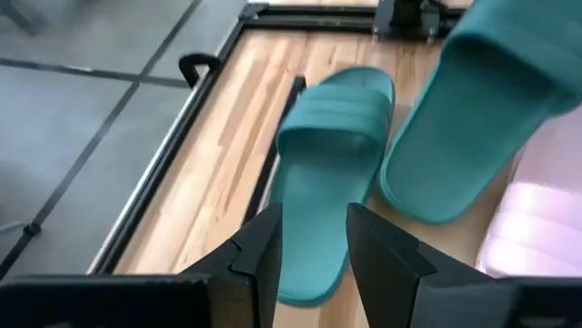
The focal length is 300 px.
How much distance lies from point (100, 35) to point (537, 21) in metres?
3.302

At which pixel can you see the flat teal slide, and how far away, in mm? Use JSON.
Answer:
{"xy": [332, 164], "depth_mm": 275}

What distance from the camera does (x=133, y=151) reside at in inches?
73.43

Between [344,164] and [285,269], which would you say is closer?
[285,269]

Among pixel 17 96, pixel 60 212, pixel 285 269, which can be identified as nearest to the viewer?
pixel 285 269

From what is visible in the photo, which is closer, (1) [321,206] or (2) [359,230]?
(2) [359,230]

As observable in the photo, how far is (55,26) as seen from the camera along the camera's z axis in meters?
2.877

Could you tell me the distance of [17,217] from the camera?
1.768 meters

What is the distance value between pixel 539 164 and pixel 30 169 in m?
2.602

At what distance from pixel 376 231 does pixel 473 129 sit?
23.7 cm

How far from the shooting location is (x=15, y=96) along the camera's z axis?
240.2 centimetres

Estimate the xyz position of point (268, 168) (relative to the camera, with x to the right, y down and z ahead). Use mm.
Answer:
(-41, 2, 498)

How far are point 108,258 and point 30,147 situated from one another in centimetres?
227.6

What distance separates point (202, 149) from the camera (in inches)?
21.46

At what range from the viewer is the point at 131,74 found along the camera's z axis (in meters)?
2.286

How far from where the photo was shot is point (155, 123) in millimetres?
1955

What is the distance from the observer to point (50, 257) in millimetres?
1580

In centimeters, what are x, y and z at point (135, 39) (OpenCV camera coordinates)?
(-136.9, -109.9, 253.3)
